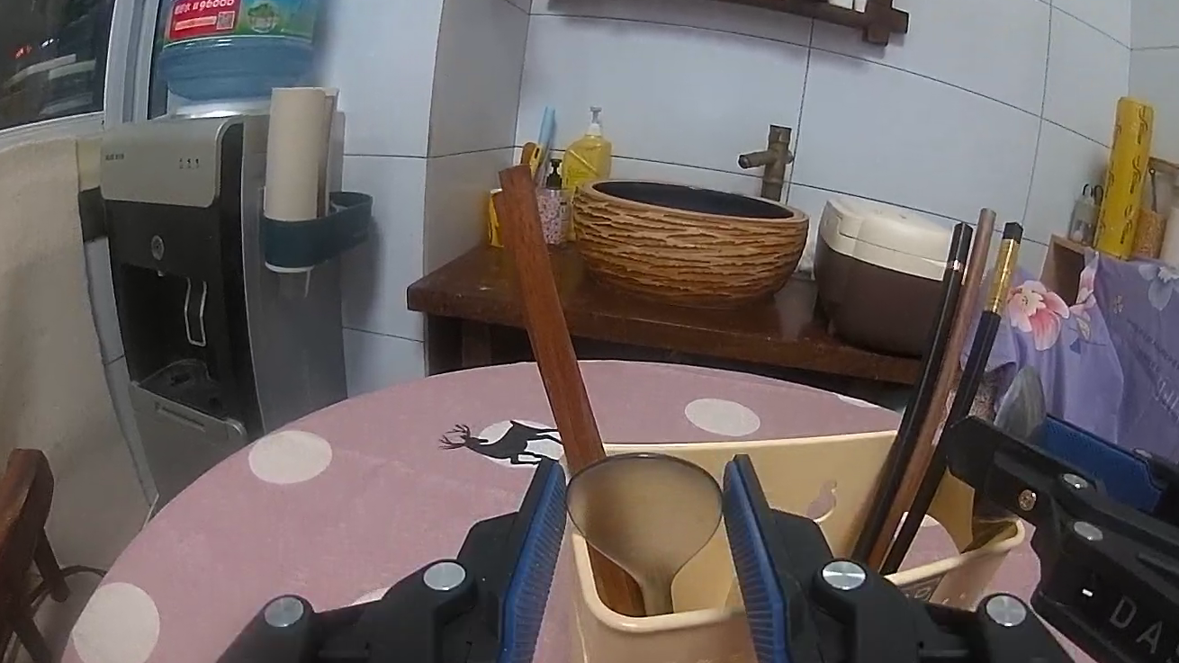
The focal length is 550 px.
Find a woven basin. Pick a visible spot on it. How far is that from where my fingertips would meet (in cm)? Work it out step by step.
Where the fingertips would meet: at (644, 475), depth ≈ 13.1 cm
Woven basin: at (681, 245), depth ≈ 73.8 cm
Forward = object depth − fingertip depth = 73.8 − 13.1 = 60.7 cm
Right of the fingertips ≈ 4.9 cm
Down from the fingertips ≈ -15.1 cm
Straight-line distance = √(forward² + right² + down²) = √(60.7² + 4.9² + (-15.1)²) = 62.7 cm
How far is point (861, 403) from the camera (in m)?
0.575
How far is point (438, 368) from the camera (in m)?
0.882
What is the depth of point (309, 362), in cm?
77.2
